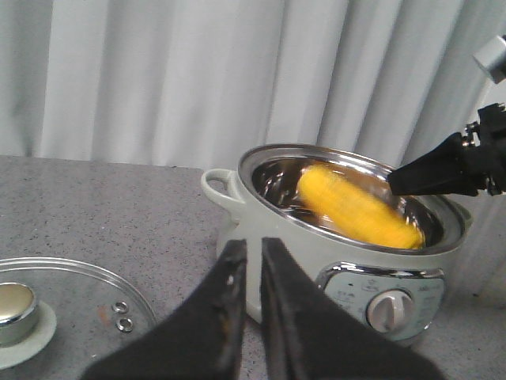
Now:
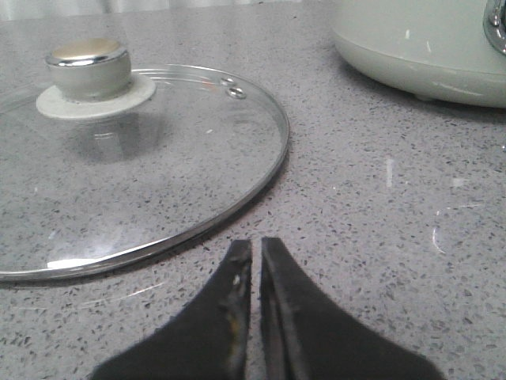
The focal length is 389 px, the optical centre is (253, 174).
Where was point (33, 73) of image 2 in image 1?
out of view
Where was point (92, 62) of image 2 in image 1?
[5, 321]
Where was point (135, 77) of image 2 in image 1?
[40, 313]
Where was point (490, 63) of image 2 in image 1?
hidden
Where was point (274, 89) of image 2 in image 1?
[162, 299]
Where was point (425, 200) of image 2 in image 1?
out of view
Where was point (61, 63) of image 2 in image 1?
out of view
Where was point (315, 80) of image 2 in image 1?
hidden
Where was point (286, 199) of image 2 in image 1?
out of view
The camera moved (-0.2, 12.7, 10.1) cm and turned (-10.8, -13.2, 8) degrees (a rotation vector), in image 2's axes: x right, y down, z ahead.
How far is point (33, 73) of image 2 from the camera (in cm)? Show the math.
Match in image 1: out of view, so can't triangulate
Depth ≈ 38.4 cm
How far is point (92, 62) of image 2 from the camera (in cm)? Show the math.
Match in image 1: (5, 321)
Lens distortion: small
Corrected for the turn = (5, 321) rotated by (10.8, 13.2, -8) degrees = (140, 254)
Shift in y = 254 − 62 = 192 px
Pixels from centre = 254 − 174 = 80 px
Depth = (focal length × move down − pixels from centre × move ahead) ÷ shift = (389 × 12.7 − 80 × 10.1) ÷ 192 = (4940.3 − 808) ÷ 192 = 4132.3 ÷ 192 = 21.5 cm
